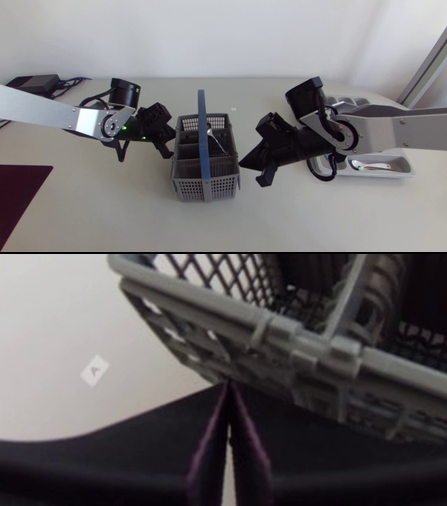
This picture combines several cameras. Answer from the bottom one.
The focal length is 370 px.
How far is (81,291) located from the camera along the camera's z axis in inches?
10.07

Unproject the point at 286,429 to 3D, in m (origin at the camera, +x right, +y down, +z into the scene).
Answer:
(0.012, 0.010, 0.069)

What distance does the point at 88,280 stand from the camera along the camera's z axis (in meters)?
0.26

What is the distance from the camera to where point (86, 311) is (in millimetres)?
247

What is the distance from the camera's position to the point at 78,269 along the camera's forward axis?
0.880 ft

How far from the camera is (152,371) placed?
21.3cm

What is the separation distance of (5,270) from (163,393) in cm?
22.9

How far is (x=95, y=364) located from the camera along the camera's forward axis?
0.23 metres

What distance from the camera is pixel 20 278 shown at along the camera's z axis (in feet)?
0.95

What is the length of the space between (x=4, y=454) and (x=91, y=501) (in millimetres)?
13

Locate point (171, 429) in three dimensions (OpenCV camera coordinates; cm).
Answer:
(-1.0, 1.0, 6.9)

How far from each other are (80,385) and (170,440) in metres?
0.18

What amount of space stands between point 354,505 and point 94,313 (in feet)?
0.77

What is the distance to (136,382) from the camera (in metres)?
0.21

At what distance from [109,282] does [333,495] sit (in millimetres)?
246

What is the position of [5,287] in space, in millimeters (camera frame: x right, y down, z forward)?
(-204, -76, 291)

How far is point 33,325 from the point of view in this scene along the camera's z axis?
25.8 centimetres
